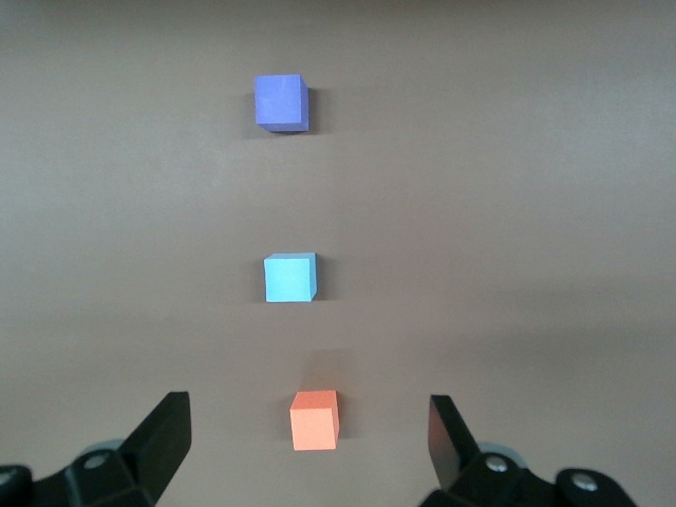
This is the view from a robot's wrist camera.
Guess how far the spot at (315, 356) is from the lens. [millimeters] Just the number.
624
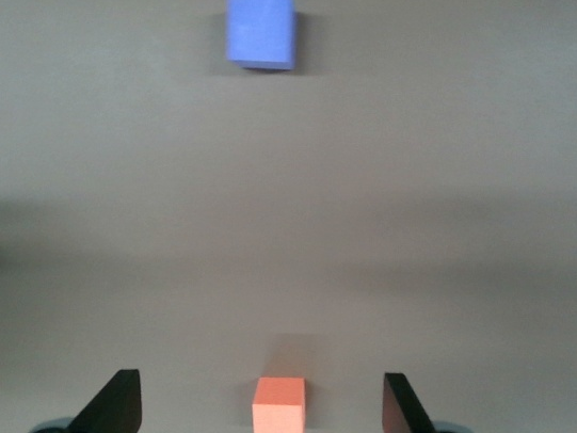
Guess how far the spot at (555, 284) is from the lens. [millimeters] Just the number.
489
